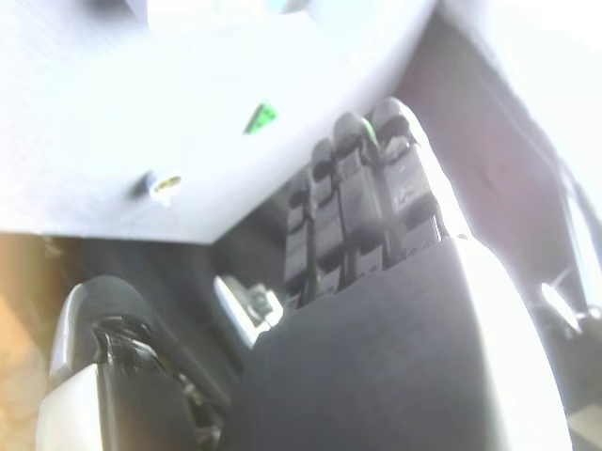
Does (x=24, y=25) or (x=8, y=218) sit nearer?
(x=24, y=25)

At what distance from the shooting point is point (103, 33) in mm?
187

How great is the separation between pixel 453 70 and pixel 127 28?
0.664 m

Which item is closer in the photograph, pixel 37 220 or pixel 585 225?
pixel 37 220

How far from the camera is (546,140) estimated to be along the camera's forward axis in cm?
60.2

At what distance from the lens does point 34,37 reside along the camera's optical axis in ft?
0.529

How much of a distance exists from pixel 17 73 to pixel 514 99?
29.11 inches

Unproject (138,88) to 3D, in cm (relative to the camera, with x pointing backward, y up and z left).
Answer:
(-24.3, 12.0, 14.5)

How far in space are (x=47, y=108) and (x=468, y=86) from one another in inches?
28.10

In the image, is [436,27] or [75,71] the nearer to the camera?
[75,71]

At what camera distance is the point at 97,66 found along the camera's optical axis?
20.3 centimetres

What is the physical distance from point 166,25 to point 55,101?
0.095 meters

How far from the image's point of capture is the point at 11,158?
209 millimetres

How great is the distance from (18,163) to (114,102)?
8.0 centimetres

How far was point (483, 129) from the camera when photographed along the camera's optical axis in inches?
26.06

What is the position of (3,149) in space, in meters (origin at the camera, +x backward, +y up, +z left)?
(-0.200, 0.060, 0.213)

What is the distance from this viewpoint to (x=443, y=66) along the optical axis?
0.674 m

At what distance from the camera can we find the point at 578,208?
0.584 m

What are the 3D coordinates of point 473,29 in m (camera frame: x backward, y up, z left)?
(-0.567, 0.390, -0.281)

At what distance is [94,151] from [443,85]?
2.249ft

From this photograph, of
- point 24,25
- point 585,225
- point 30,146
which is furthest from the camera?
point 585,225

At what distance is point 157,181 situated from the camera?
1.131 feet

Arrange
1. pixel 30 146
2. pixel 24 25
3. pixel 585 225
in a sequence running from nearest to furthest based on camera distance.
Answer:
1. pixel 24 25
2. pixel 30 146
3. pixel 585 225
